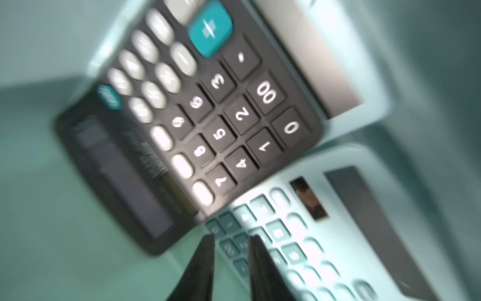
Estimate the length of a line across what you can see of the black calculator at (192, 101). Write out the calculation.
Real span ≈ 10.2 cm
Opposite edges: (141, 136), (278, 45)
Apparent span = √((278 − 141)² + (136 − 45)²) = 164 px
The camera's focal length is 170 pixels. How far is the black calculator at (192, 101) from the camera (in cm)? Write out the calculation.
Distance = focal length × real span / apparent span = 170 × 10.2 / 164 = 10.6 cm
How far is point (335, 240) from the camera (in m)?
0.120
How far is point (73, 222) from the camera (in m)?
0.108
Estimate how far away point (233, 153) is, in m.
0.105
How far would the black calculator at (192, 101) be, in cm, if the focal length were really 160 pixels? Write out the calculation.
Distance = focal length × real span / apparent span = 160 × 10.2 / 164 = 10.0 cm
